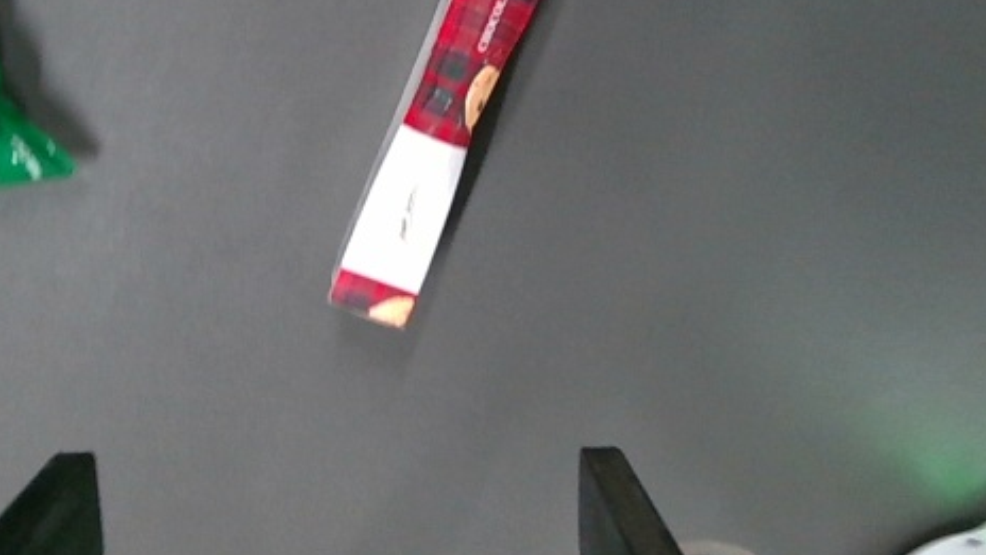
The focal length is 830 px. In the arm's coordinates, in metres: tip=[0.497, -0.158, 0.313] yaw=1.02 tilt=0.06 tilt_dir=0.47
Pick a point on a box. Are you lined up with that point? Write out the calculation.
Box: pixel (466, 83)
Spot straight below the gripper: (339, 174)
Error right in the picture ≈ 0.057 m
Error up in the picture ≈ 0.056 m
Picture right, in the arm's axes = (cos(yaw), sin(yaw)) = (cos(1.02), sin(1.02)) = (0.523, 0.852)
Picture up, in the arm's axes = (-sin(yaw), cos(yaw)) = (-0.852, 0.523)
Move = error right · picture right + error up · picture up = 0.057 · (0.523, 0.852) + 0.056 · (-0.852, 0.523) = (-0.018, 0.078) m
Goal = tip + move = (0.497, -0.158) + (-0.018, 0.078) = (0.479, -0.080) m
Distance to move = √((-0.018)² + 0.078²) = 0.080 m
Lined up (within 0.02 m)? 0.080 ≥ 0.02, so no
